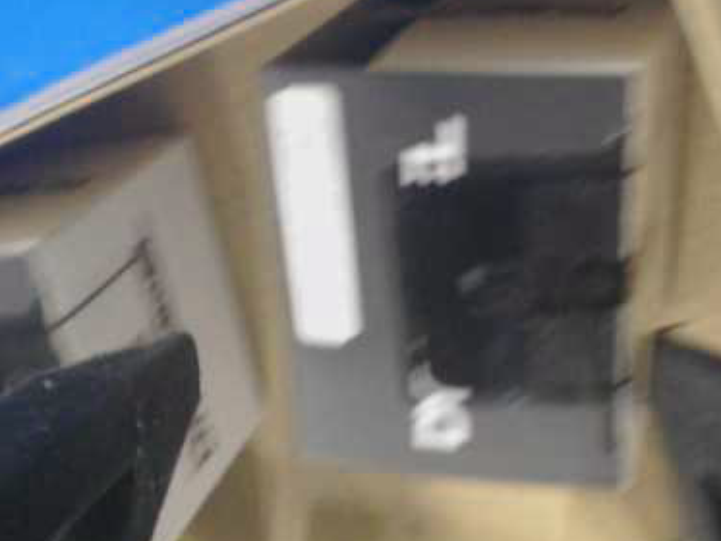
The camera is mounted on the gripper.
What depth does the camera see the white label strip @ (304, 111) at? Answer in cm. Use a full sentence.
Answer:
From where the picture was taken, the white label strip @ (304, 111) is about 15.9 cm away.
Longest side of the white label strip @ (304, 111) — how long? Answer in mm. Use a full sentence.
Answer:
The maximum extent of the white label strip @ (304, 111) is roughly 37 mm.
